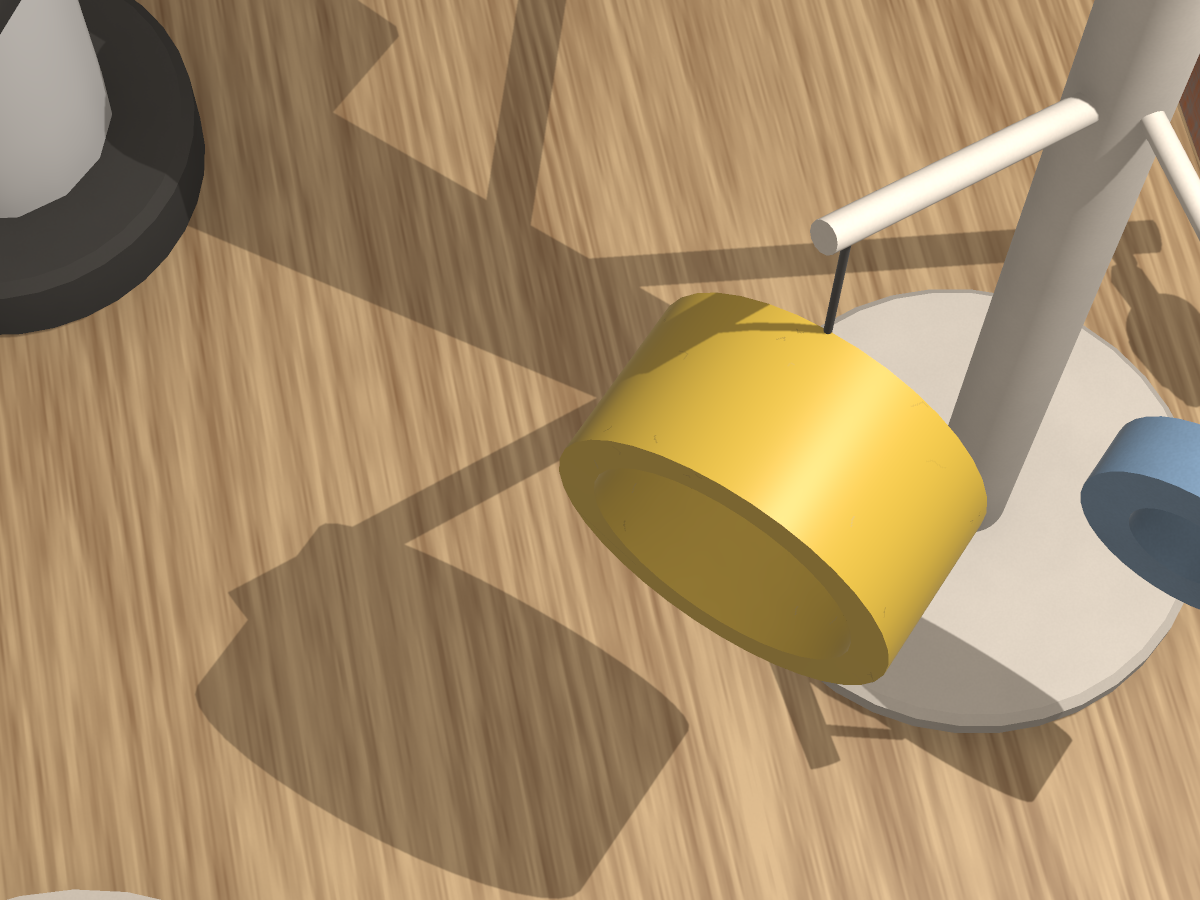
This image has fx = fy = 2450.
Distance of the surface at (x=1014, y=409) relative to the surface at (x=1047, y=367)? No need to be exact.
Answer:
Straight-line distance, the surface at (x=1047, y=367) to the surface at (x=1014, y=409): 28mm.
Which has the larger depth value, the surface at (x=1047, y=367) or the surface at (x=462, y=173)?
Answer:
Depth comparison of the surface at (x=1047, y=367) and the surface at (x=462, y=173): the farther is the surface at (x=462, y=173).
Tell me the distance between the camera and the surface at (x=928, y=326). No need to be exact.
Answer:
From the look of it, the surface at (x=928, y=326) is 845mm from the camera.
I want to know how far the surface at (x=319, y=538) is from the camera. No need to be exact.
Answer:
The depth at the surface at (x=319, y=538) is 826mm.
How far is the surface at (x=971, y=610) away from the surface at (x=319, y=538)? No need to be exact.
Answer:
distance from the surface at (x=971, y=610) to the surface at (x=319, y=538) is roughly 219mm
How far away from the viewer does the surface at (x=1014, y=409) sit? No need to be exact.
Answer:
The surface at (x=1014, y=409) sits 724mm from the camera.
Find the distance between the surface at (x=971, y=610) and the camera. No need to be exact.
Answer:
The depth at the surface at (x=971, y=610) is 803mm.
